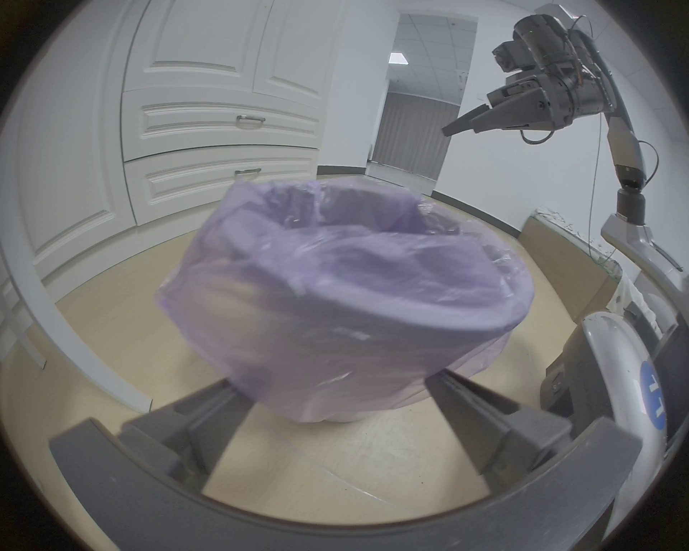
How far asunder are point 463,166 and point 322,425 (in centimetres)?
226.8

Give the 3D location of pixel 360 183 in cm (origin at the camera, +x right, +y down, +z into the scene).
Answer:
(1.9, -11.1, 20.8)

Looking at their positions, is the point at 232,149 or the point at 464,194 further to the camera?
the point at 464,194

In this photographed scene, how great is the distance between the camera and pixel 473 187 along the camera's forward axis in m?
1.562

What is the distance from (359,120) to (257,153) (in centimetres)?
171.2

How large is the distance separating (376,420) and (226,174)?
760mm

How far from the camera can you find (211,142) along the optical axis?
0.406m

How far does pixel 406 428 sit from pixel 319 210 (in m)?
0.315

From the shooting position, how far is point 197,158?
0.401 metres

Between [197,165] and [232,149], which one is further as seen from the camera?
[232,149]

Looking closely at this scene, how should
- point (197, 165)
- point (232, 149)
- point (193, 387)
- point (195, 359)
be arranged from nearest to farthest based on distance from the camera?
point (193, 387) → point (195, 359) → point (197, 165) → point (232, 149)

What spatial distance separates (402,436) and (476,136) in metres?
2.333

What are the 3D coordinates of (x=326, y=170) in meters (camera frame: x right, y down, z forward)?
(-0.178, -1.041, 1.690)

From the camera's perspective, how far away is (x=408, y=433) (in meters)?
0.205

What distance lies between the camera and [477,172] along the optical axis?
4.851 ft

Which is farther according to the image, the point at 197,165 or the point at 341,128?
the point at 341,128

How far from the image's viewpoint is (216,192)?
0.517 metres

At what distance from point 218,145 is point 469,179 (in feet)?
6.917

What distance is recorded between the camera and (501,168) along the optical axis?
130.4 centimetres

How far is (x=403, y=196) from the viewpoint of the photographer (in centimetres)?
20.7

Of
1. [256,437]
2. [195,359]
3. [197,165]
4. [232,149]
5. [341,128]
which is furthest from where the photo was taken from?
[341,128]

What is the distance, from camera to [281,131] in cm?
58.1

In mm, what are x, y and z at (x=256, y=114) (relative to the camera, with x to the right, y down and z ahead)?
(-294, -542, 463)
